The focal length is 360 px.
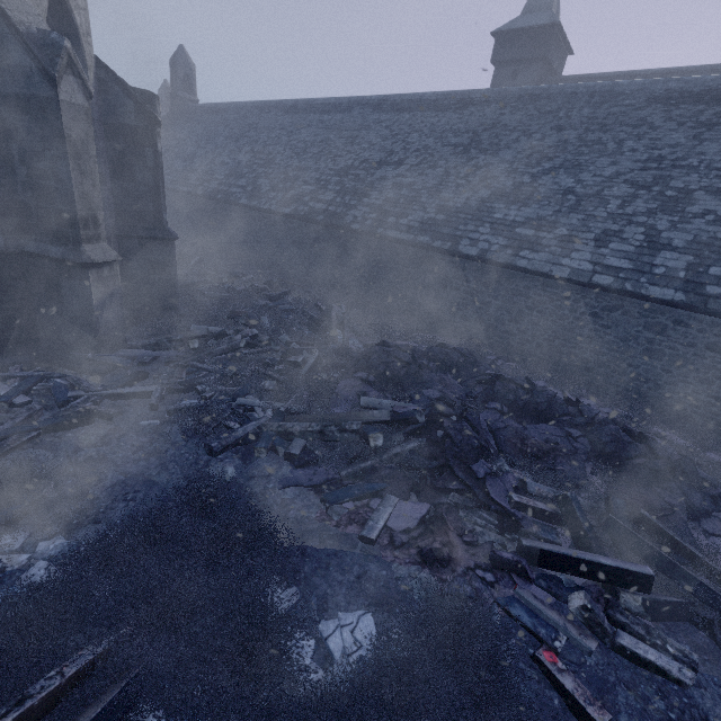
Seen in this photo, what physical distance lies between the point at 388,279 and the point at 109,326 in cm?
921

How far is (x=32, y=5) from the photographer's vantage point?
17.7ft

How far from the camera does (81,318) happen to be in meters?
6.55

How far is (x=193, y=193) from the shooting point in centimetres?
2081

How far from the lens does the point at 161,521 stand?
4.14m

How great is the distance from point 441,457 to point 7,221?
8226 mm

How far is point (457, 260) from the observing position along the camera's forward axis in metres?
11.7

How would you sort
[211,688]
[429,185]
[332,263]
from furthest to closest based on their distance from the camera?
[332,263]
[429,185]
[211,688]

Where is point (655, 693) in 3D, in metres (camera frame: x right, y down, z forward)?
(2.83, 3.19, 3.46)

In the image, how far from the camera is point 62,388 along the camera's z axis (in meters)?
6.37

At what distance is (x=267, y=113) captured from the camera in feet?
78.1

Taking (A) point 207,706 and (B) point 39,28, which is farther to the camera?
(B) point 39,28

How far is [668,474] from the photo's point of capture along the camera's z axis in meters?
5.86

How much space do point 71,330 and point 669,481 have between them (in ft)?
35.1

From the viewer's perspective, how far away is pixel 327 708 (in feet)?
9.42

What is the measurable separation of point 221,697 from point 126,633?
0.96 metres

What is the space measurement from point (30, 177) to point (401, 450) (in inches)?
294

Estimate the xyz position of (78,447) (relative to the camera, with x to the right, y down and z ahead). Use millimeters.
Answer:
(-4134, 1279, 5281)

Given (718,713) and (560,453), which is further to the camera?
(560,453)

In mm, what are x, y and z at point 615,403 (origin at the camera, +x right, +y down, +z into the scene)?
(6254, 1063, 8836)

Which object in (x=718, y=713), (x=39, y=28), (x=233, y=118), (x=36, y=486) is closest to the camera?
(x=718, y=713)

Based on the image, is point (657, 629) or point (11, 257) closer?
point (657, 629)

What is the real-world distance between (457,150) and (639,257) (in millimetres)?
8291
